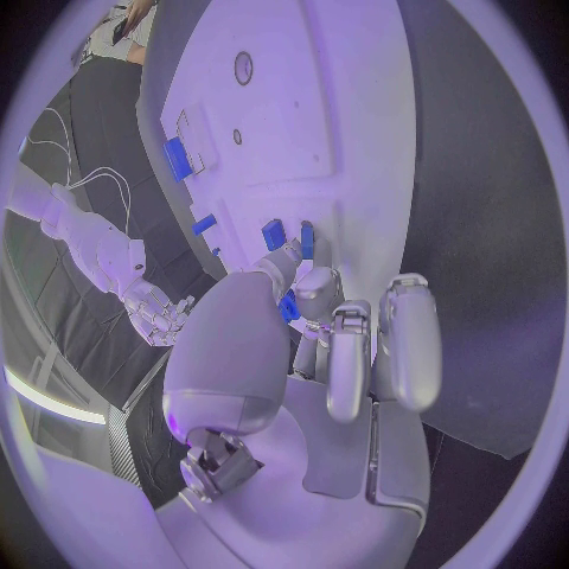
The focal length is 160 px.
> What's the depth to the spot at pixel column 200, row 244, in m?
0.496m.
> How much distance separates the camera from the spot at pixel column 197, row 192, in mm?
265mm.
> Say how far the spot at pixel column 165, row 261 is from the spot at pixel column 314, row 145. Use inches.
48.5in.
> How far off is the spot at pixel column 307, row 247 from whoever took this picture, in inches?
5.0in.
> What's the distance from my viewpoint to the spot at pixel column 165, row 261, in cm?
94.6cm.
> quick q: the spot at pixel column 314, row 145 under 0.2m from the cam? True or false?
True.
